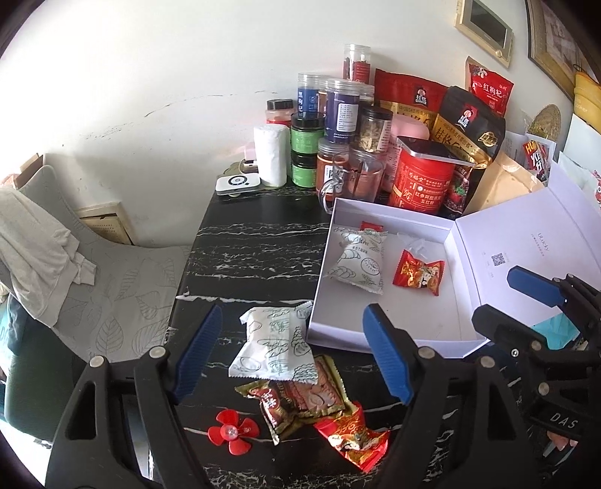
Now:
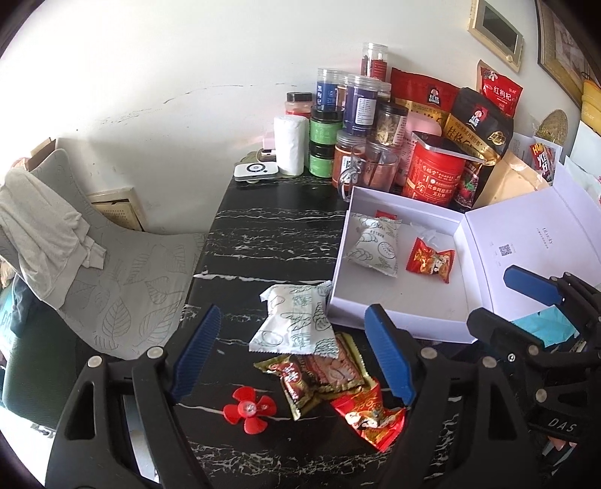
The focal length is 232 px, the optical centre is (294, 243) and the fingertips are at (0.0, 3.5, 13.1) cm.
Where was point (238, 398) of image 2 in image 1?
[222, 421]
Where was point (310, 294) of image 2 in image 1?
[288, 318]
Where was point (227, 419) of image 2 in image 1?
[211, 441]
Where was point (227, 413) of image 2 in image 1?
[211, 434]
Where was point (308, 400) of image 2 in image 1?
[287, 425]
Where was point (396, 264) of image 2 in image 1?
[381, 280]
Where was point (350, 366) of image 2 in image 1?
[330, 391]
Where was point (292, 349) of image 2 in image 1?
[271, 375]
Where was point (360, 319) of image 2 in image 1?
[342, 340]
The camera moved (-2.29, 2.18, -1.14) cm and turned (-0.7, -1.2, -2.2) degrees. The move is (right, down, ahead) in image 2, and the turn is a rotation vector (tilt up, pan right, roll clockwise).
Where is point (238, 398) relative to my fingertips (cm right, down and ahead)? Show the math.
Same point in image 1: (222, 421)
Lens distortion: too large to triangulate
Estimated depth ≈ 21.0 cm
Right of the camera ≈ -6.2 cm
Down from the camera ≈ 17.1 cm
Offset = (right, down, depth) - fingertips = (-6.2, 17.1, 21.0) - (0.0, 3.5, 13.1) = (-6.2, 13.6, 7.9) cm
Between the fingers? no
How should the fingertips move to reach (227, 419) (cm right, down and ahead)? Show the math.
Same point in image 1: (211, 441)
Lens distortion: too large to triangulate
Estimated depth ≈ 19.0 cm
Right of the camera ≈ -7.3 cm
Down from the camera ≈ 19.1 cm
Offset = (right, down, depth) - fingertips = (-7.3, 19.1, 19.0) - (0.0, 3.5, 13.1) = (-7.3, 15.6, 5.9) cm
Between the fingers? no
